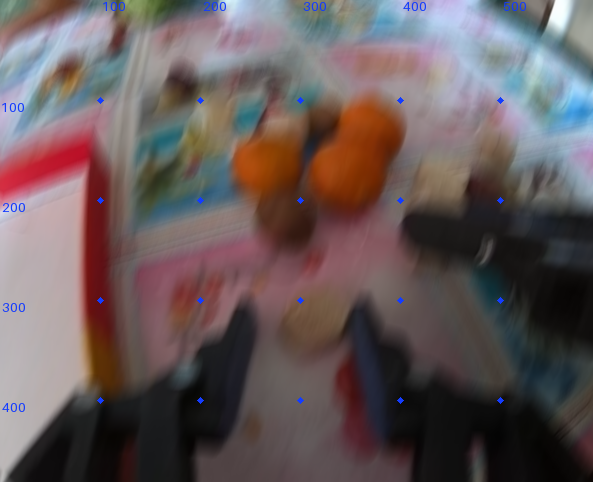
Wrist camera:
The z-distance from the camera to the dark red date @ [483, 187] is 14.5 centimeters.
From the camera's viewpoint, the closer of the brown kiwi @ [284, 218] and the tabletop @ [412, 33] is the brown kiwi.
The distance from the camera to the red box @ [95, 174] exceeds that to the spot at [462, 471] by 10.0 centimeters.
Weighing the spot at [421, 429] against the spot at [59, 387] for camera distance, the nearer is the spot at [421, 429].
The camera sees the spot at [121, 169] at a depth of 17.6 centimeters.
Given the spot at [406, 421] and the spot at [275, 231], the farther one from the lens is the spot at [275, 231].
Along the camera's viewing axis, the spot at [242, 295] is 13.5 centimeters out.
